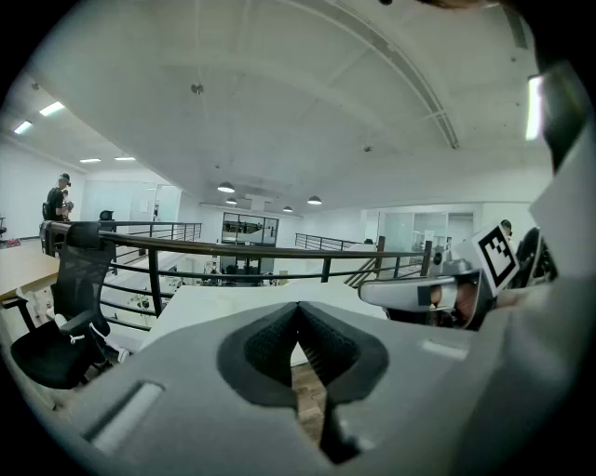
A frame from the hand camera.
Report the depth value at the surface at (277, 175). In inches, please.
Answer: 197.0
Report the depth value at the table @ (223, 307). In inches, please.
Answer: 22.1
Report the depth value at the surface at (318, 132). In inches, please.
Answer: 113.2
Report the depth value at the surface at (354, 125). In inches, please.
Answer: 97.4
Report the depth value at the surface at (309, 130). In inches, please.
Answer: 112.1
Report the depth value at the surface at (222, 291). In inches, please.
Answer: 30.4
